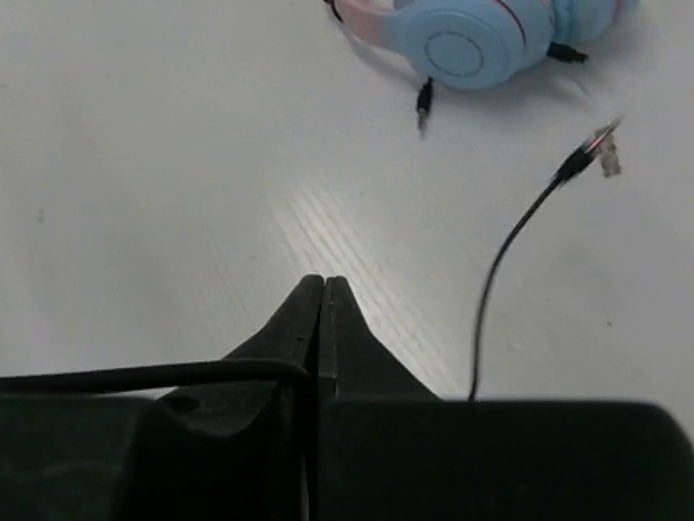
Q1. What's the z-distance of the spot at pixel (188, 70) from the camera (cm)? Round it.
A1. 40 cm

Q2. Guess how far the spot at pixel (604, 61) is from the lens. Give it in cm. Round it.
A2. 36 cm

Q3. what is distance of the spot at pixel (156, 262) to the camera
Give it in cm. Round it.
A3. 36 cm

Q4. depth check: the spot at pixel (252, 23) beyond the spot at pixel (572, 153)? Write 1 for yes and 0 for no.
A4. 1

